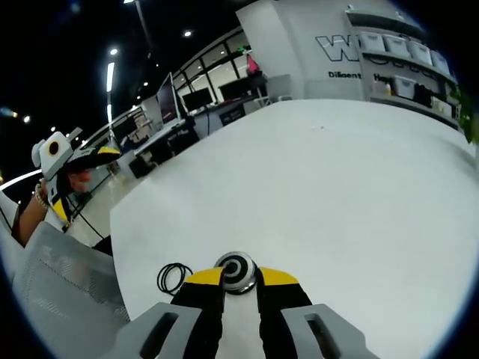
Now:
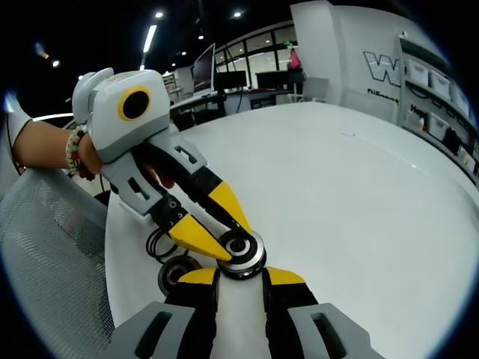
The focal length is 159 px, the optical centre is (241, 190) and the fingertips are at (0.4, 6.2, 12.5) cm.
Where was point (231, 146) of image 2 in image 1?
[210, 172]
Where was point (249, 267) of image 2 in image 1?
[243, 284]
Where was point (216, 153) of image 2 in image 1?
[198, 182]
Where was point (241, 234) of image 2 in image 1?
[233, 257]
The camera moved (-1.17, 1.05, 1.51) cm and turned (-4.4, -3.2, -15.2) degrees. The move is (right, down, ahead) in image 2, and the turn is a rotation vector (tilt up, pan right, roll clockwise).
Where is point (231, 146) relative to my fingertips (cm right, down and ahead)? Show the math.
In image 1: (210, 172)
Lens distortion: small
With the camera's turn undone = (210, 172) rotated by (4.4, 3.2, 15.2) degrees = (226, 153)
Parallax in y = 153 - 146 = 7 px, too small to triangulate
Estimated depth: about 33.2 cm
Right of the camera = (x - centre x) * depth / focal length = (231 - 241) * 33.2 / 159 = -2.1 cm
Down from the camera = (y - centre y) * depth / focal length = (146 - 190) * 33.2 / 159 = -9.2 cm
From the fingertips = (right, down, depth) - fingertips = (-2.1, -9.2, 33.2) - (0.4, 6.2, 12.5) = (-2.5, -15.4, 20.7) cm
Between the fingers? no
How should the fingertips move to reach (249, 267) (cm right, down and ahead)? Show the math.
In image 1: (243, 284)
Lens distortion: too large to triangulate
Estimated depth: about 11.1 cm
Right of the camera: about 0.6 cm
Down from the camera: about 5.9 cm
From the fingertips = (right, down, depth) - fingertips = (0.6, 5.9, 11.1) - (0.4, 6.2, 12.5) = (0.2, -0.3, -1.4) cm
Between the fingers? yes
